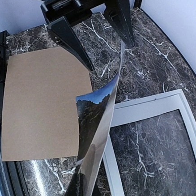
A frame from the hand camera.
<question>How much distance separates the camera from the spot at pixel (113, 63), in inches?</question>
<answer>Somewhere near 21.3 inches.</answer>
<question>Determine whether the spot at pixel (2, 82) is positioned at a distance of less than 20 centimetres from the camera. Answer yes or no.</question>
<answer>no</answer>
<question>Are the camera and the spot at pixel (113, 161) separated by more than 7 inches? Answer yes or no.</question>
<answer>yes</answer>
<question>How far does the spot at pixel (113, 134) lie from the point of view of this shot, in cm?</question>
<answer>Somewhere near 43.2 centimetres.</answer>
